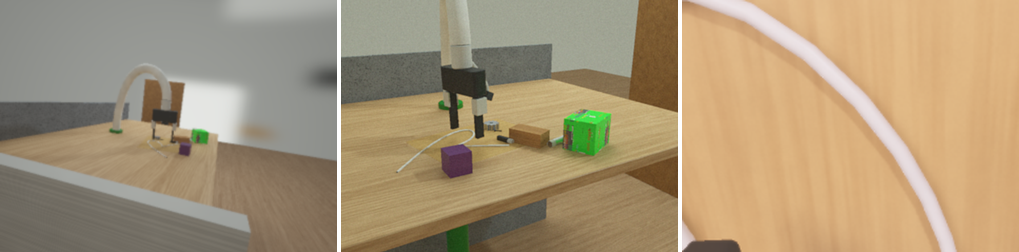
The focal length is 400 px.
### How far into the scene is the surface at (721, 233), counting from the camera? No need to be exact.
Approx. 13 centimetres.

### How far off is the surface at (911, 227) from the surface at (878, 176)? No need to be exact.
Approx. 2 centimetres.

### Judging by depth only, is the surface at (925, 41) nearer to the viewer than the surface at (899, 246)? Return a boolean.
True

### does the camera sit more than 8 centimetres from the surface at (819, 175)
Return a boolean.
True

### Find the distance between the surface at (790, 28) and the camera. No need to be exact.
Approx. 11 centimetres.

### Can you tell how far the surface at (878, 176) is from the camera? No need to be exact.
Approx. 12 centimetres.

